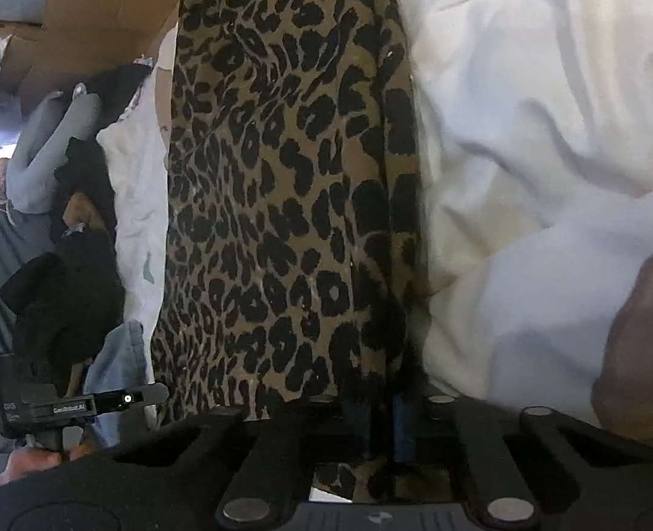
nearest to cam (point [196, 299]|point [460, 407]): point [460, 407]
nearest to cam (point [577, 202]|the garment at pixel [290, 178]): point [577, 202]
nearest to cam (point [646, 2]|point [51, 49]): point [646, 2]
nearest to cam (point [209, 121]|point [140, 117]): point [209, 121]
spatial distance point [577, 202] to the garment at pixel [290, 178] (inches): 5.1
